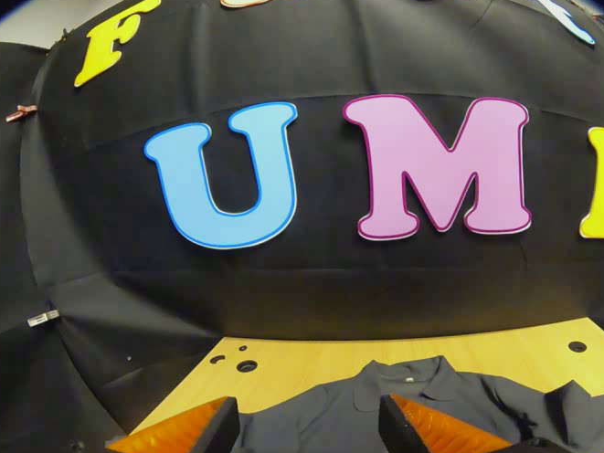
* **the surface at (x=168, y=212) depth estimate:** 24.3 inches
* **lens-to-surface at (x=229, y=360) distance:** 26.0 inches
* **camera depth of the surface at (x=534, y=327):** 21.7 inches
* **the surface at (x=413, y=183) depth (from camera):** 20.0 inches
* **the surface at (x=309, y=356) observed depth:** 25.2 inches
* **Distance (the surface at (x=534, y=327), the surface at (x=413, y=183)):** 21.9 inches
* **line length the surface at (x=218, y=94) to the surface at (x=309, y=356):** 27.5 inches
